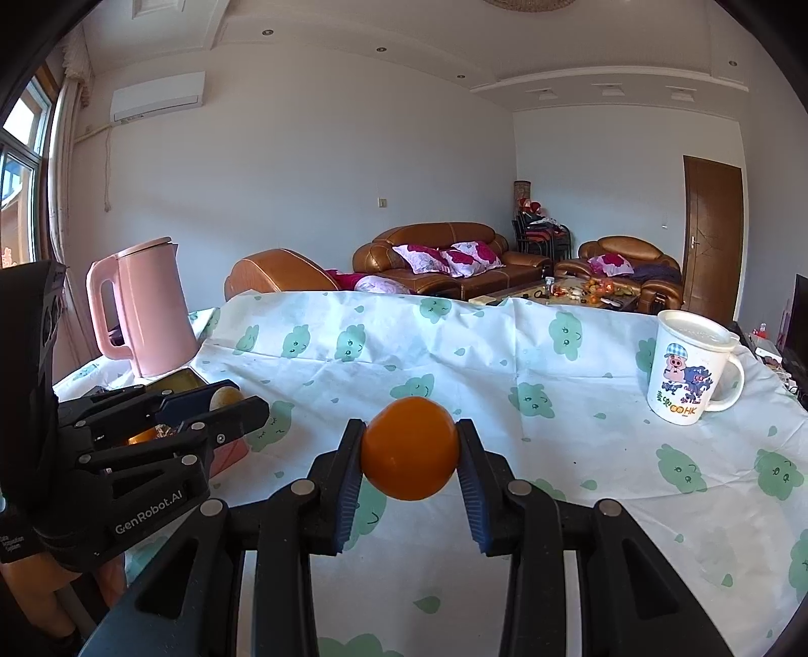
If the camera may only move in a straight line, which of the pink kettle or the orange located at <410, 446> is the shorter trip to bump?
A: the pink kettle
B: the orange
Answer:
B
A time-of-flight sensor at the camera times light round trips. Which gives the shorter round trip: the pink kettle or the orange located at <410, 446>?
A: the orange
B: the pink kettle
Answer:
A
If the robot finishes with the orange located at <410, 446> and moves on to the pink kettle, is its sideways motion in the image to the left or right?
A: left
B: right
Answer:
A
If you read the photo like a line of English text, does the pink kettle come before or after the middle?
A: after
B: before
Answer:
B
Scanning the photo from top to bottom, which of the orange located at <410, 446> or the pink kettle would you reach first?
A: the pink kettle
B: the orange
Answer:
A
